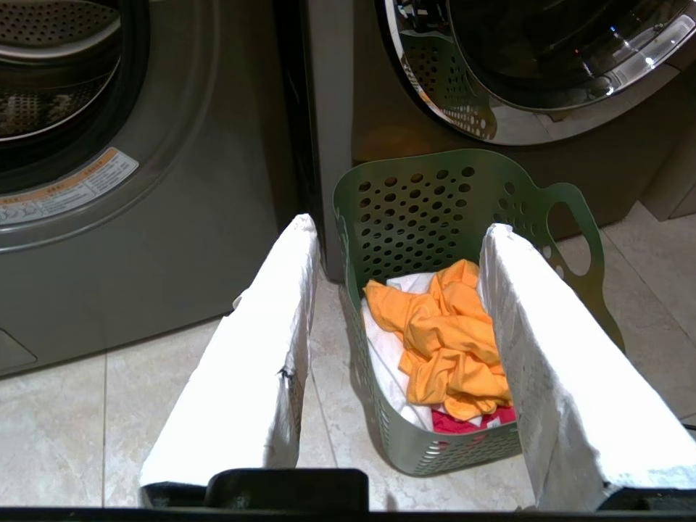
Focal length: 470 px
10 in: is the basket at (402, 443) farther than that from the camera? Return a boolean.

True

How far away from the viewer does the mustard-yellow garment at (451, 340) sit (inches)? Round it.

~25 in

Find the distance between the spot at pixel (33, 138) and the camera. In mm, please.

~583 mm

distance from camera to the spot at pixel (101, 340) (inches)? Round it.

~30 in

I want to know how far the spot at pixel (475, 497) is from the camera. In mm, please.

~667 mm

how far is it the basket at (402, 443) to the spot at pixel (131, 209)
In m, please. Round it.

~0.44 m

